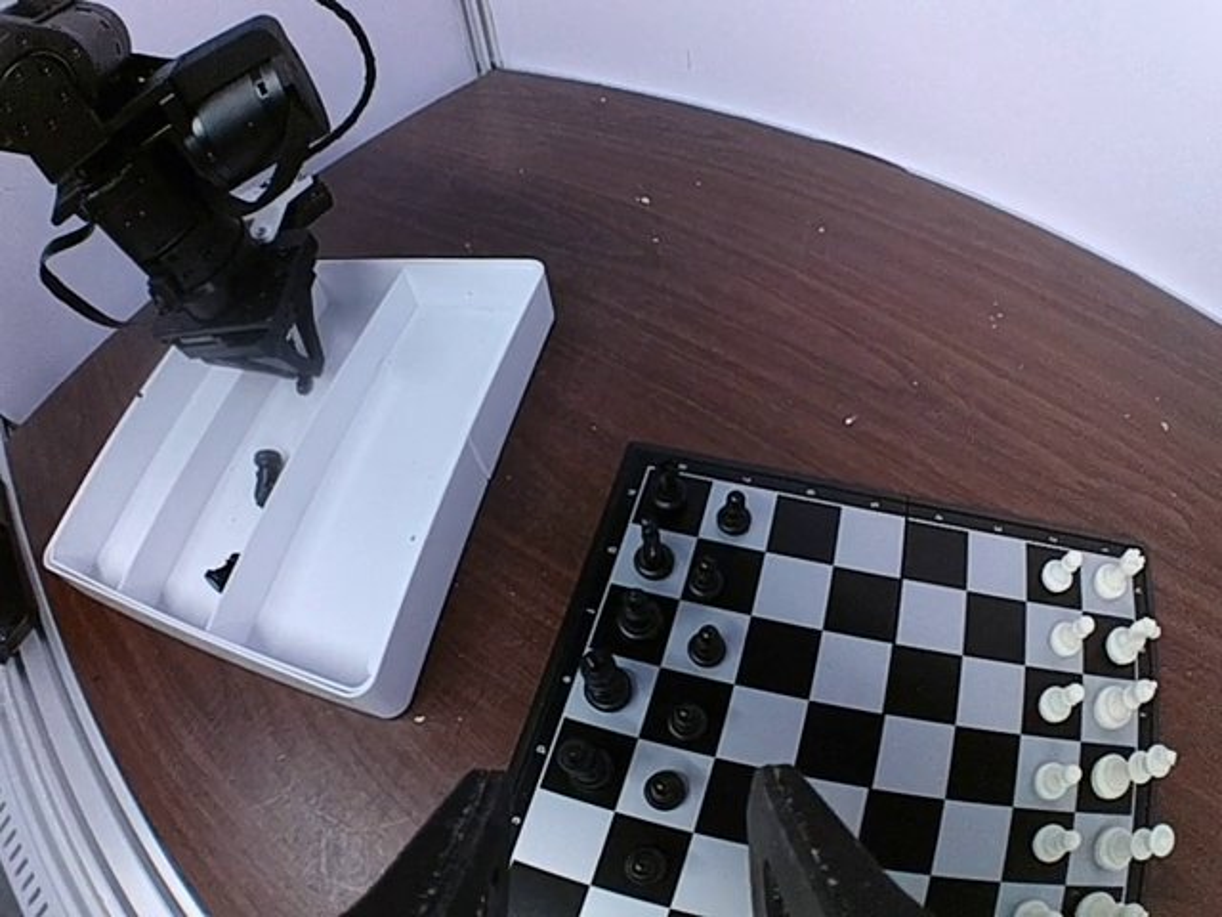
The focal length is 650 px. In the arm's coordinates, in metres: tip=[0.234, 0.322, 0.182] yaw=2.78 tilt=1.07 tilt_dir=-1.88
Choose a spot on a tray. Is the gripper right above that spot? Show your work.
Tray: pixel (411, 440)
Going straight down, the gripper lands at: (675, 845)
Error right in the image ≈ -0.140 m
Error up in the image ≈ 0.213 m
Image right, in the arm's axes = (cos(yaw), sin(yaw)) = (cos(2.78), sin(2.78)) = (-0.935, 0.354)
Image up, in the arm's axes = (-sin(yaw), cos(yaw)) = (-0.354, -0.935)
Move = error right × image right + error up × image up = -0.140 × (-0.935, 0.354) + 0.213 × (-0.354, -0.935) = (0.055, -0.249) m
Target = tip + move = (0.234, 0.322) + (0.055, -0.249) = (0.289, 0.073) m
Length of the move = √(0.055² + (-0.249)²) = 0.255 m
Lined up (within 0.02 m)? 0.255 ≥ 0.02, so no
